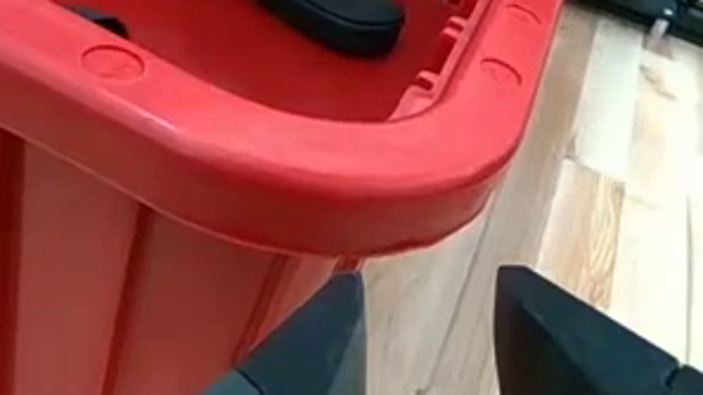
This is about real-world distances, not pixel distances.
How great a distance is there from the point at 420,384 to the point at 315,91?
8.29 inches

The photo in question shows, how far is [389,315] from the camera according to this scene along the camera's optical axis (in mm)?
379

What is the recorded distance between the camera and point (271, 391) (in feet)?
0.229

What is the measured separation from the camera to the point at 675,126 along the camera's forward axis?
605 millimetres

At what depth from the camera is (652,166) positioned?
1.799ft

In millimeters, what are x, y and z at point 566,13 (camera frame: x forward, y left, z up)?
(730, -208, 179)

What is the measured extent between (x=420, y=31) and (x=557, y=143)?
0.439 ft

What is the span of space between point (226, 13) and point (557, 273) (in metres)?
0.277

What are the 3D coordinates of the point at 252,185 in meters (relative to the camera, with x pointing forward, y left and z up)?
(0.117, 0.015, 0.002)

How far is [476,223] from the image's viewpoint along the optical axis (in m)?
0.449

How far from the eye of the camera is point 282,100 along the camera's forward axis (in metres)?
0.472

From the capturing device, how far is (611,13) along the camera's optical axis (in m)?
0.750

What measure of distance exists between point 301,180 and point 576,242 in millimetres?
371

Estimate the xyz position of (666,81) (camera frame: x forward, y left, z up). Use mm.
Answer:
(665, -277, 102)

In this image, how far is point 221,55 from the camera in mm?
484

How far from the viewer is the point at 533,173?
503 mm
